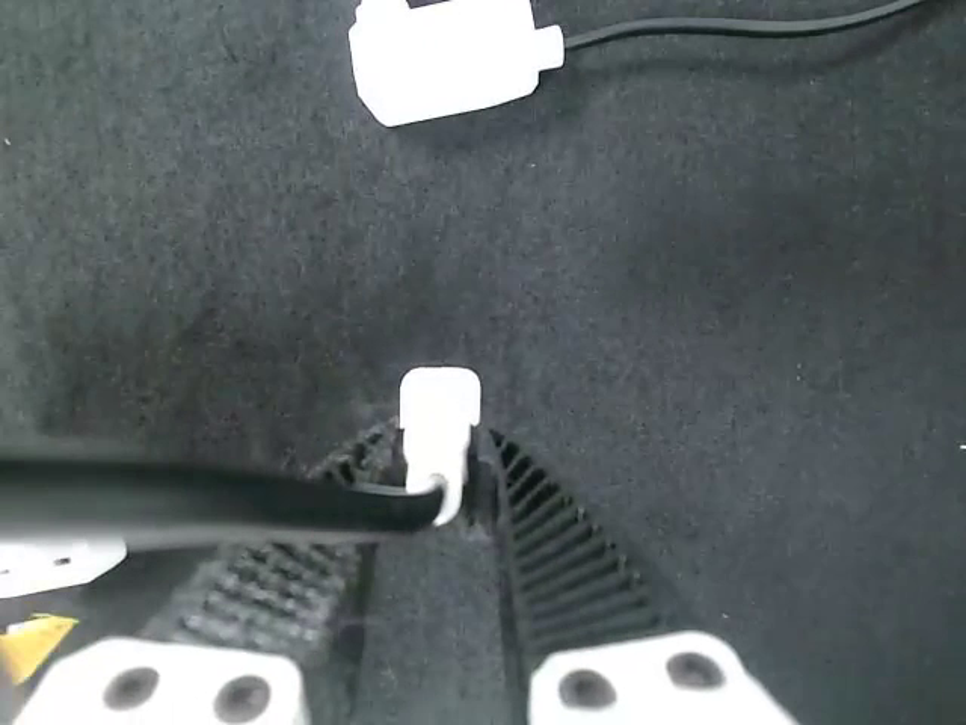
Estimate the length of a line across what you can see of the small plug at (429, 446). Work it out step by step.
Physical span ≈ 1.2 cm
Endpoints: (403, 446), (468, 446)
Span in pixels = 468 - 403 = 65 px
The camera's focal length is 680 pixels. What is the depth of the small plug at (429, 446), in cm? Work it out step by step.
Depth = focal length · physical span / span in pixels = 680 · 1.2 / 65 = 12.6 cm
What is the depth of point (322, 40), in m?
0.208
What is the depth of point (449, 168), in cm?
20.8
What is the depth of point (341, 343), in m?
0.219
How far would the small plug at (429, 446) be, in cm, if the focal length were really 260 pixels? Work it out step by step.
Depth = focal length · physical span / span in pixels = 260 · 1.2 / 65 = 4.8 cm
